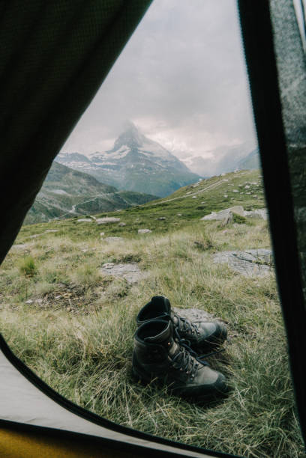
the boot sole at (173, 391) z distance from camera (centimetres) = 77
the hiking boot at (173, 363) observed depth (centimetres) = 77
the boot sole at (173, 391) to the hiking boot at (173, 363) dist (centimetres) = 8
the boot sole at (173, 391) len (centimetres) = 27
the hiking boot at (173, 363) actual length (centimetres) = 31
